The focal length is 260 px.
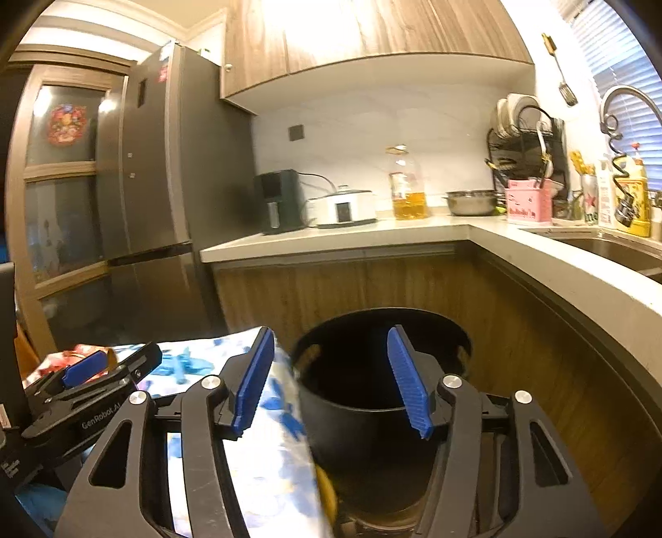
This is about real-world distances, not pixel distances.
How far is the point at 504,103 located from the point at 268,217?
3.974 ft

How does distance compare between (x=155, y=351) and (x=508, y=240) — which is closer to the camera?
(x=155, y=351)

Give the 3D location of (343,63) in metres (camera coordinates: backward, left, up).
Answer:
(-0.834, -0.059, 0.890)

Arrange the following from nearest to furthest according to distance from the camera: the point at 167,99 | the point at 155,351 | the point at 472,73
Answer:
1. the point at 155,351
2. the point at 167,99
3. the point at 472,73

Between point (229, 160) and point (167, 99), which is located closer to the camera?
point (167, 99)

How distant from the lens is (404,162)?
3.316 ft

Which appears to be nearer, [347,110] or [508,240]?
[508,240]

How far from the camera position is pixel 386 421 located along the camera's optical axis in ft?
0.62

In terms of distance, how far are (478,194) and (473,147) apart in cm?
37.5

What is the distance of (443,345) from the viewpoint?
1.090ft

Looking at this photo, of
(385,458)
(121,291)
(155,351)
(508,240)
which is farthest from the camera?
(121,291)

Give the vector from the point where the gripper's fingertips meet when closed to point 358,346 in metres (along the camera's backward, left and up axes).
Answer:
(-0.268, -0.046, -0.085)

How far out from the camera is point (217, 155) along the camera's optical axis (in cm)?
103.1

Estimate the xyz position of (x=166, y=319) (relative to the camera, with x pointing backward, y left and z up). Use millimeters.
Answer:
(-949, 719, -214)

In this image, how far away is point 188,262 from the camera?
0.87 m

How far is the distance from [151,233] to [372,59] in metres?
1.17

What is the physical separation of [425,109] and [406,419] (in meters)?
1.41

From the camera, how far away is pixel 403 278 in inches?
31.49

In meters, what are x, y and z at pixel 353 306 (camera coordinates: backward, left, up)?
(-0.863, -0.083, -0.121)

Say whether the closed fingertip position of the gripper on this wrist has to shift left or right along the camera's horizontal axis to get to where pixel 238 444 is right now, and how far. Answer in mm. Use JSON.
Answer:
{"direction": "left", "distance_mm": 110}

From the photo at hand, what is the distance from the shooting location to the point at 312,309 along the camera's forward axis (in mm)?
903

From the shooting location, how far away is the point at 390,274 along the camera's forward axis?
80.6cm

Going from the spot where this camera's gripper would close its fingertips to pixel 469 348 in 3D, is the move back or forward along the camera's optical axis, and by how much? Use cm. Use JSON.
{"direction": "forward", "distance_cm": 13.4}

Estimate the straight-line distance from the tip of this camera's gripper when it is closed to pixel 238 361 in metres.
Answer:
0.05

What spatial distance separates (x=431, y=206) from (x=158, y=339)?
1526 mm

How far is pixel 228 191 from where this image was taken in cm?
112.5

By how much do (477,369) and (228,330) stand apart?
984mm
